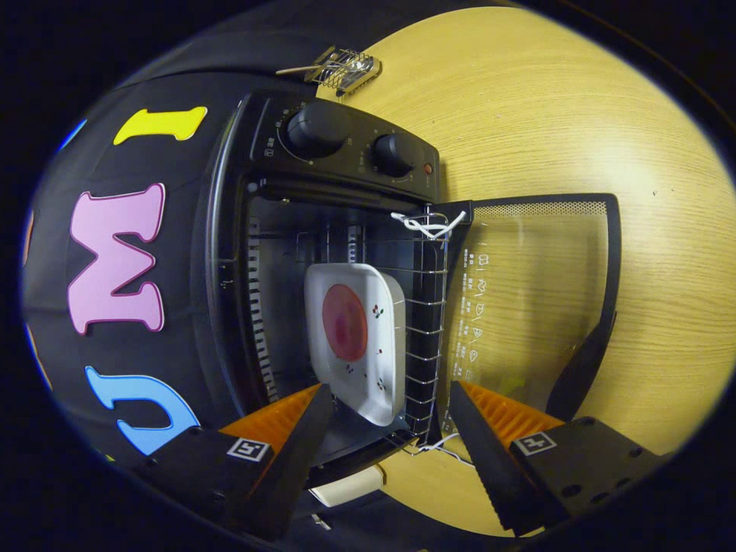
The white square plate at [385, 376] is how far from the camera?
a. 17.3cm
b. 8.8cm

a.

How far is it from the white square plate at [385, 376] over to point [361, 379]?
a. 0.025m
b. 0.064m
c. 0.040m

c.

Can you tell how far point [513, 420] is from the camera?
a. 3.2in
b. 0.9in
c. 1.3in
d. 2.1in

a.

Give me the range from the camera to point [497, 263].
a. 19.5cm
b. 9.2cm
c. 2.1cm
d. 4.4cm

a.

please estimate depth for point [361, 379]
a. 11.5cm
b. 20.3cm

b.

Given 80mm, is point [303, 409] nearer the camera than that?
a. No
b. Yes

a.

